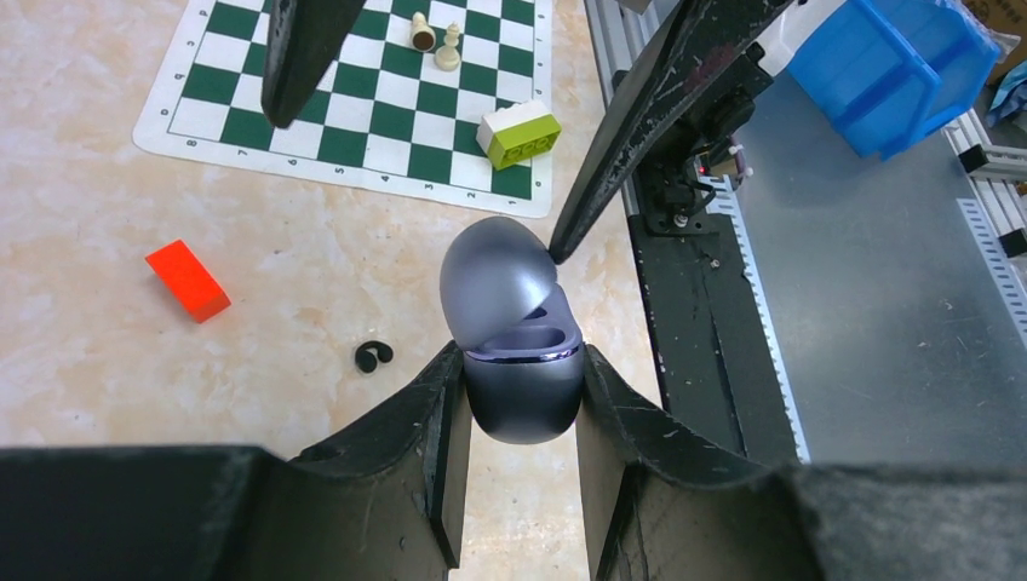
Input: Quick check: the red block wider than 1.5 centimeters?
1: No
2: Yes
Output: 2
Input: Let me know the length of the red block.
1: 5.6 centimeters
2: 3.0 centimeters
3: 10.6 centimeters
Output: 1
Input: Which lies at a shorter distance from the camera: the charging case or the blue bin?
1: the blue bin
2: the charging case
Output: 2
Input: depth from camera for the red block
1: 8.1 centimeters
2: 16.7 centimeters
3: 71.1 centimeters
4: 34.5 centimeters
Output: 4
